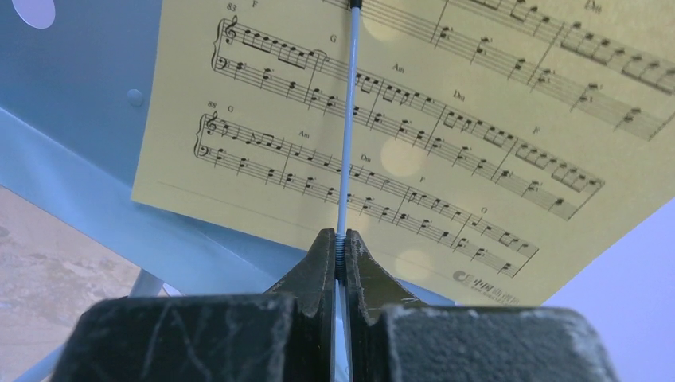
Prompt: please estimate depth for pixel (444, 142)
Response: It's about 0.158 metres away.

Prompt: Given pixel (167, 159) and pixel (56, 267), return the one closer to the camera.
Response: Should be pixel (167, 159).

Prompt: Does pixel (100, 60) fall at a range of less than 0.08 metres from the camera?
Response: No.

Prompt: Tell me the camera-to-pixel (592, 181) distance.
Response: The depth is 0.160 metres.

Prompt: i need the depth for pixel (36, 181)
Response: I'd say 0.161 metres.

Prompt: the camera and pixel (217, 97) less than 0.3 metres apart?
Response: Yes.

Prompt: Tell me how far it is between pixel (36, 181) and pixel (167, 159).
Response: I'd say 0.061 metres.

